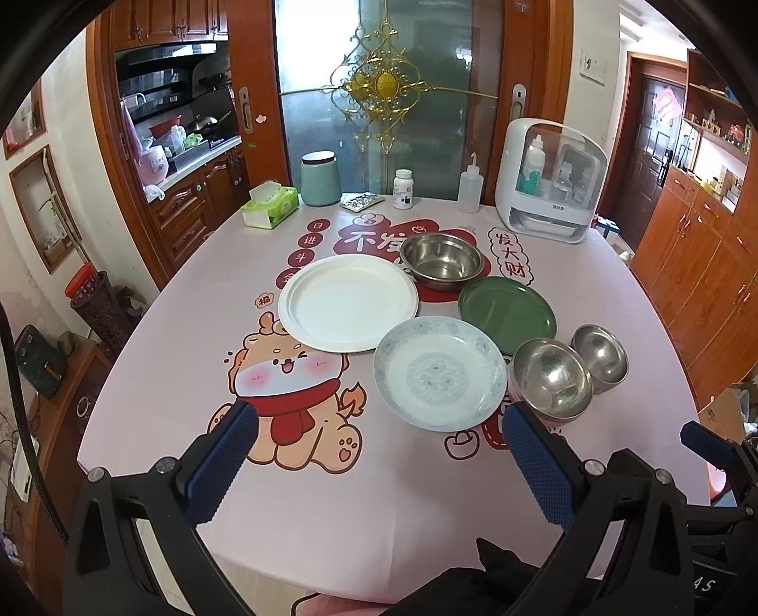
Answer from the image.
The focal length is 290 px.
What's the minimum gripper opening that fits around the white plate at (340, 302)? Answer in a sentence. Side to side, the width of the white plate at (340, 302) is about 9.0 inches.
How far away does the green plate at (509, 311) sit from the point where this was shot? Answer in a sentence. Measured from the camera, the green plate at (509, 311) is 18.2 inches away.
At what distance from the camera does the white plate at (340, 302) appear? Answer in a sentence. As far as I can tell, the white plate at (340, 302) is 19.2 inches from the camera.
